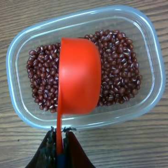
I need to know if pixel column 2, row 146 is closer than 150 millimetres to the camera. No
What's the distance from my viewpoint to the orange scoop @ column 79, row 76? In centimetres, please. About 9.4 centimetres
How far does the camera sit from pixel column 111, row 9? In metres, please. About 0.155 metres
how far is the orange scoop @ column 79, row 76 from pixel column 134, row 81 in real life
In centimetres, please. About 10.9 centimetres
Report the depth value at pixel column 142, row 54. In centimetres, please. About 17.5 centimetres
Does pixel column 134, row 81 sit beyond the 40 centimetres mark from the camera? No
